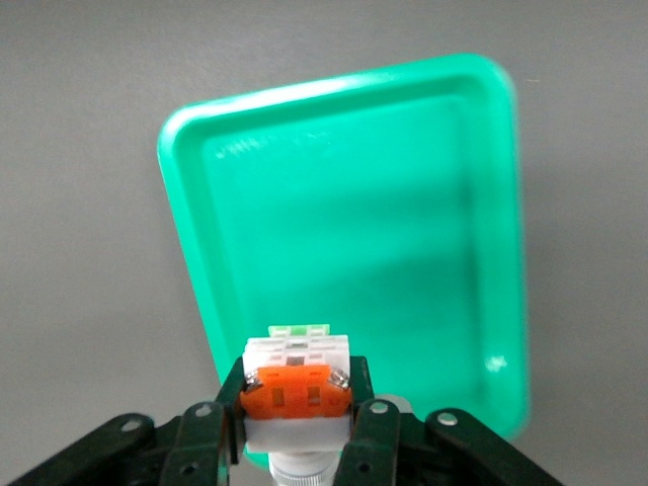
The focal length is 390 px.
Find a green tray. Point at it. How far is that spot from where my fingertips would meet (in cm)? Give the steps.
Where the fingertips would meet: pixel (302, 395), depth ≈ 16.4 cm
Green tray: pixel (349, 201), depth ≈ 32.5 cm
Forward = object depth − fingertip depth = 32.5 − 16.4 = 16.1 cm
Right of the fingertips ≈ 2.9 cm
Down from the fingertips ≈ -10.0 cm
Straight-line distance = √(forward² + right² + down²) = √(16.1² + 2.9² + (-10.0)²) = 19.2 cm
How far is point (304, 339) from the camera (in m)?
0.148
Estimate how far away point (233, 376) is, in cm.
14.3
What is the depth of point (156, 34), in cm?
29.5
